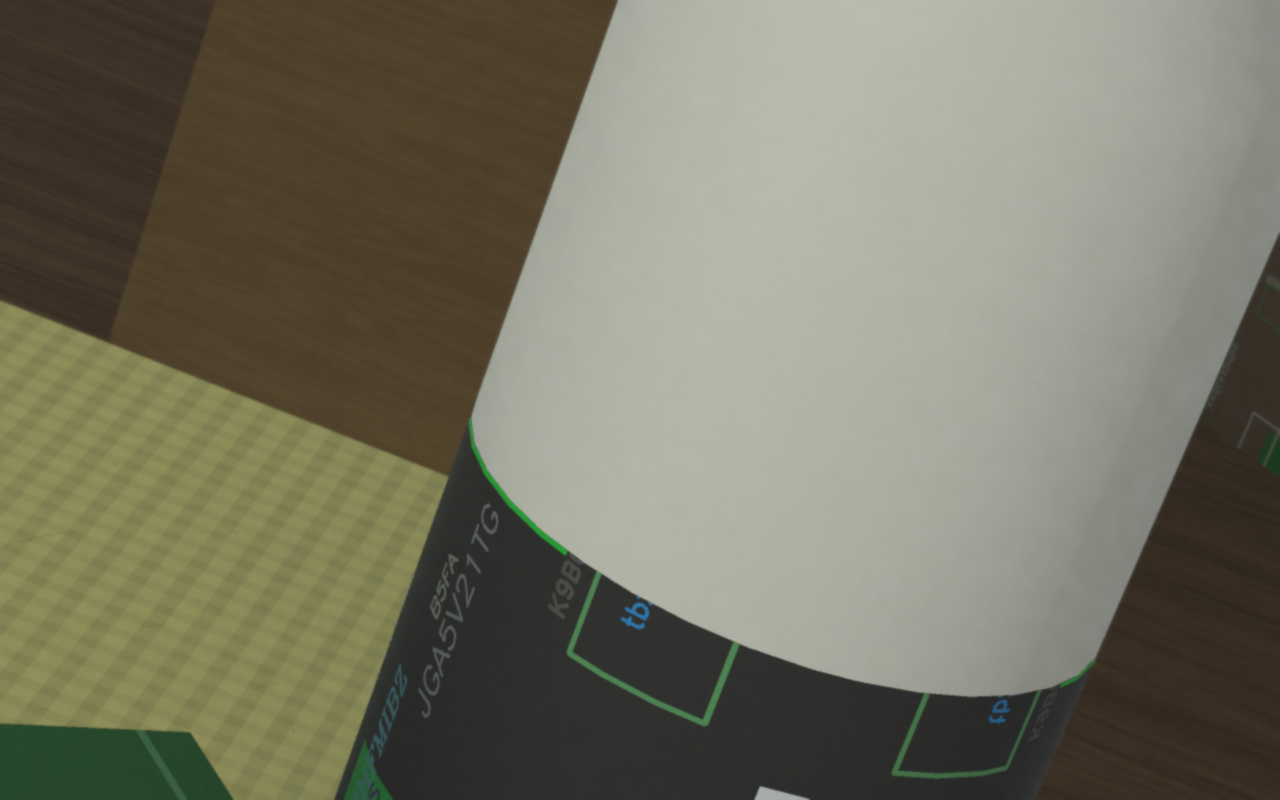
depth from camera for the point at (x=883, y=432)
Estimated at 18.4 in.

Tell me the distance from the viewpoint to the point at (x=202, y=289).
It's 84.2 in away.

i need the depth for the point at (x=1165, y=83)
17.9 in from the camera.

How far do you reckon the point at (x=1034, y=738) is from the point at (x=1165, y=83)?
approx 3.6 in

